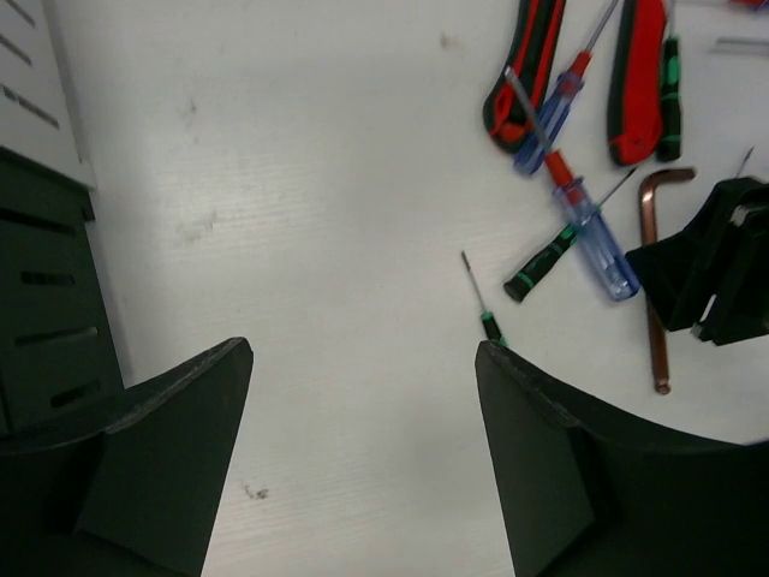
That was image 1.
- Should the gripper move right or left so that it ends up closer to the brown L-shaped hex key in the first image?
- Right.
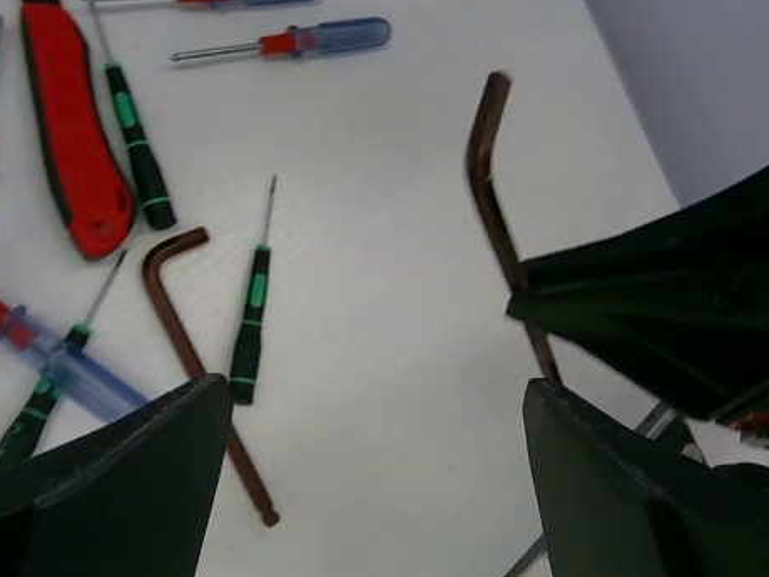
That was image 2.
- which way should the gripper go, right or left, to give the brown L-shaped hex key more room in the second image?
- Right.
